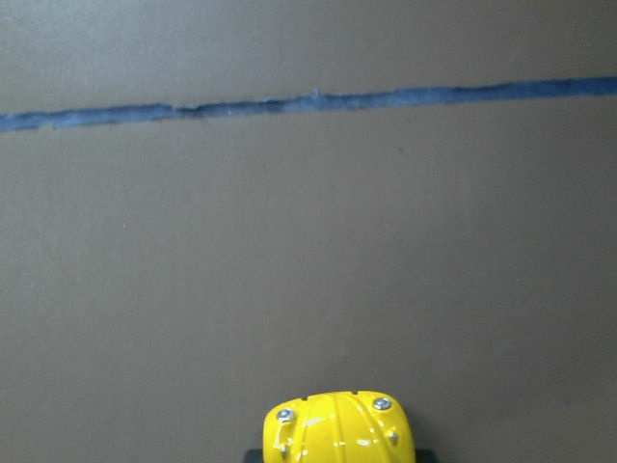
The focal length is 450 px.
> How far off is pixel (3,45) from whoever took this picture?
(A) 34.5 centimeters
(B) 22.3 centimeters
B
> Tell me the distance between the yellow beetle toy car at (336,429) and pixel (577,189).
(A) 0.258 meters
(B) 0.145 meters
B
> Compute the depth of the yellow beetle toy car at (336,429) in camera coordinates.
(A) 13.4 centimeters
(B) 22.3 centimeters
A
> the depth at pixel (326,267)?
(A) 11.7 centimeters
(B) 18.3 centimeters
B
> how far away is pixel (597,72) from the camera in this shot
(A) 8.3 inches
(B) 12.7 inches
A
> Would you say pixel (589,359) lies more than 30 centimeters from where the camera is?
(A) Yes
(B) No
B
